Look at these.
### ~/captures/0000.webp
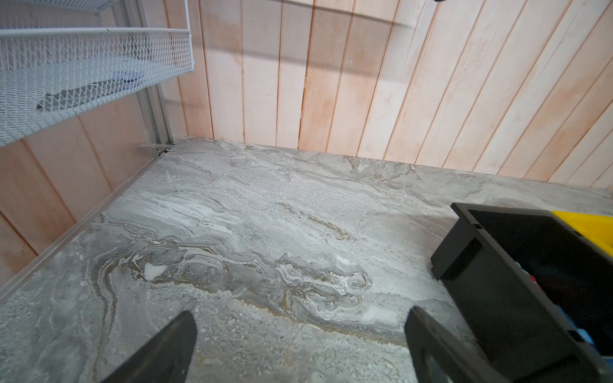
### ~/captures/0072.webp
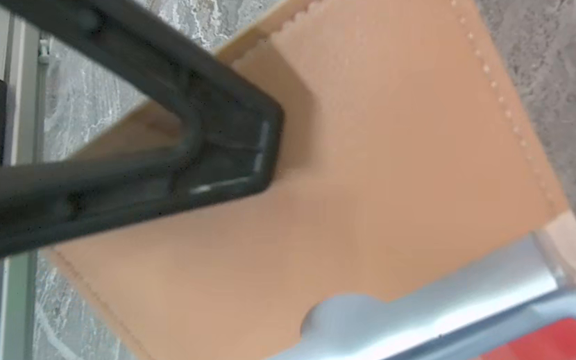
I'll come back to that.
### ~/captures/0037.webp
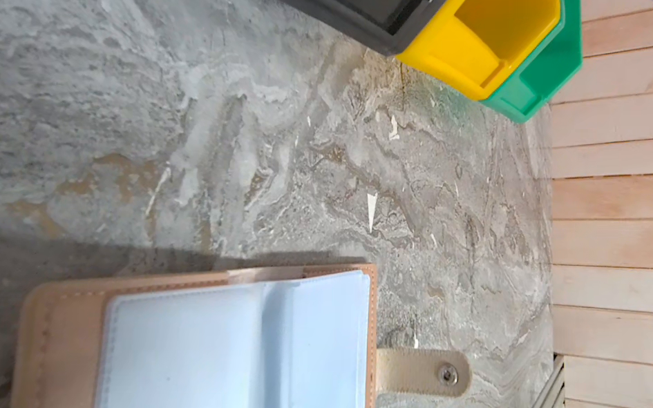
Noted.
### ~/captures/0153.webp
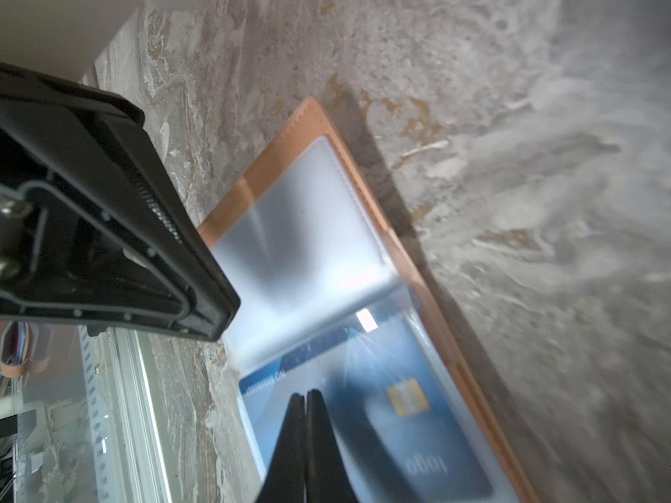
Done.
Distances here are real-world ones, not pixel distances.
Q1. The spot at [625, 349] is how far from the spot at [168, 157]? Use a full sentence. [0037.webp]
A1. Between the spot at [168, 157] and the spot at [625, 349], the distance is 0.792 meters.

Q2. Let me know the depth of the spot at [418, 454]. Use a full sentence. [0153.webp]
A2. The camera is separated from the spot at [418, 454] by 0.086 meters.

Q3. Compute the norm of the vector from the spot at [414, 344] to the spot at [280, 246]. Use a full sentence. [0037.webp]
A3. Measured in 3D, the distance from the spot at [414, 344] to the spot at [280, 246] is 0.135 meters.

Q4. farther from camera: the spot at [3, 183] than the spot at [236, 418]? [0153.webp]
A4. Nope.

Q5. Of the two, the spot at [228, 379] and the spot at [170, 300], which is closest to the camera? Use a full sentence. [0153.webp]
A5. Weighing the spot at [228, 379] against the spot at [170, 300] for camera distance, the nearer is the spot at [170, 300].

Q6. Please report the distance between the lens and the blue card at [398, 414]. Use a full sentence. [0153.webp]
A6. The blue card at [398, 414] is at a depth of 0.089 meters.

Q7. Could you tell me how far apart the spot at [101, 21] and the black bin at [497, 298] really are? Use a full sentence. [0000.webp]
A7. The black bin at [497, 298] lies at a distance from the spot at [101, 21] of about 0.542 meters.

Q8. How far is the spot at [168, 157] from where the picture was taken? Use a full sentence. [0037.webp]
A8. The distance between the camera and the spot at [168, 157] comes out to 0.147 meters.

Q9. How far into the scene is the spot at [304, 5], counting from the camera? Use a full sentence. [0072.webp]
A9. Looking through the camera, the spot at [304, 5] is about 0.082 meters away.

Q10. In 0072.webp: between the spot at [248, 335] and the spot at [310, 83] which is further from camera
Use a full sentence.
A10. Between the spot at [248, 335] and the spot at [310, 83], the more distant from the lens is the spot at [248, 335].

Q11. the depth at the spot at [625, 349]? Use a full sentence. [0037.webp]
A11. The scene depth at the spot at [625, 349] is 0.691 meters.

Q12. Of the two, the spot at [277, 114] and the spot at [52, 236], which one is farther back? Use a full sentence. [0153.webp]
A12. For the spot at [277, 114] versus the spot at [52, 236], the deeper object is the spot at [277, 114].

